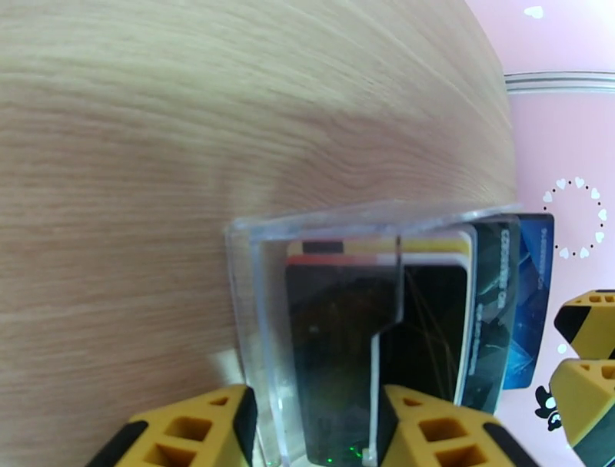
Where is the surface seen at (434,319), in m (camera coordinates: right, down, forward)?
(0.035, 0.022, 0.083)

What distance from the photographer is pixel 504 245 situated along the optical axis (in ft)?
0.30

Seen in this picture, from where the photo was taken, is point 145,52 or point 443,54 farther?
point 443,54

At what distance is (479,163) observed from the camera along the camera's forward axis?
0.28 m

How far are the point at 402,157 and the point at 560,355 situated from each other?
67.0 cm

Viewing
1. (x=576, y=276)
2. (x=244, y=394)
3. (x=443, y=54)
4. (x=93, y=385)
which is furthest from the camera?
(x=576, y=276)

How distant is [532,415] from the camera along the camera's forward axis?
52.8cm

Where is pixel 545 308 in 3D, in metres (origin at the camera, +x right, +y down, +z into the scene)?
(0.106, 0.031, 0.112)

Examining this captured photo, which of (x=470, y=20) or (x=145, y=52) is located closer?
(x=145, y=52)

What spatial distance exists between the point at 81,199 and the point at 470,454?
0.357ft

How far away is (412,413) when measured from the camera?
0.232 ft

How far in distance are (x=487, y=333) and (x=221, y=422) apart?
8.8cm

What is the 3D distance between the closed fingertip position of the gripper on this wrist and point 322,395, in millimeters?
5

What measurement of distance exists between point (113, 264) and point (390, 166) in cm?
13.0

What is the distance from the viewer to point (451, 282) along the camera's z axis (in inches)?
3.14

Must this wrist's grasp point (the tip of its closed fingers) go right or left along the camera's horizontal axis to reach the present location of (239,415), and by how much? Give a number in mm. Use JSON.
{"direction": "left", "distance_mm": 21}

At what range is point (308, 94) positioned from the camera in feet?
0.36

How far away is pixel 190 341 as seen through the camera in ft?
0.27

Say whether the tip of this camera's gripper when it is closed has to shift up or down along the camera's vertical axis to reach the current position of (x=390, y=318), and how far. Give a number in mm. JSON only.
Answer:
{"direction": "up", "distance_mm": 27}

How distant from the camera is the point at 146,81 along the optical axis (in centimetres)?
6.9

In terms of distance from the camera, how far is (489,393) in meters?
0.10

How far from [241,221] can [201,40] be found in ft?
0.19

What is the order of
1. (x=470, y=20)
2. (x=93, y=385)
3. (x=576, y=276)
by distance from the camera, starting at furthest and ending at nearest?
1. (x=576, y=276)
2. (x=470, y=20)
3. (x=93, y=385)

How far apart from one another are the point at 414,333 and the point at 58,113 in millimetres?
110

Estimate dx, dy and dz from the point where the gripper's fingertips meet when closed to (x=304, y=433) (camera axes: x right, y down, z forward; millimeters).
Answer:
(-4, 22, 12)

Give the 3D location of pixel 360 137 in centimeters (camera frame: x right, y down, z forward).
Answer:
(2.2, -4.4, 13.5)

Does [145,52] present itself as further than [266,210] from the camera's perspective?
No
